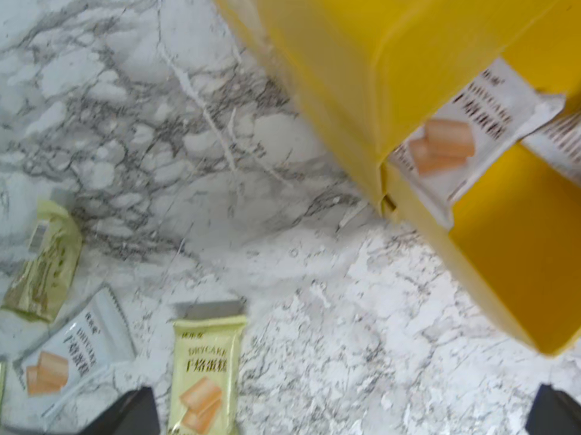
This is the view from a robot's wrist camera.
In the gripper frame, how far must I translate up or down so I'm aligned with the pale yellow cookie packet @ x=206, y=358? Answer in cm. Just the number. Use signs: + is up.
-13.3

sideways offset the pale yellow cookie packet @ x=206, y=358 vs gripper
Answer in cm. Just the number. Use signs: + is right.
-8.8

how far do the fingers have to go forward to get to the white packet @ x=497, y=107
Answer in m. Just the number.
0.106

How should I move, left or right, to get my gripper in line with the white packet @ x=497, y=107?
right

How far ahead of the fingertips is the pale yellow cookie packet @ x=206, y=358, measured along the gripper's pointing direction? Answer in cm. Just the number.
12.8

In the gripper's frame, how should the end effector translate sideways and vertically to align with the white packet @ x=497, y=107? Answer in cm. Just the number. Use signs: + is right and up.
[6.9, 3.7]

